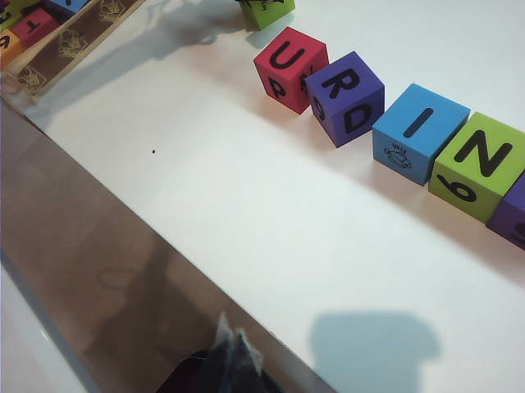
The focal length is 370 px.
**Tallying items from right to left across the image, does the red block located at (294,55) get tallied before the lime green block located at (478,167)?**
No.

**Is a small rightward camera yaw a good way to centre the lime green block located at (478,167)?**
Yes.

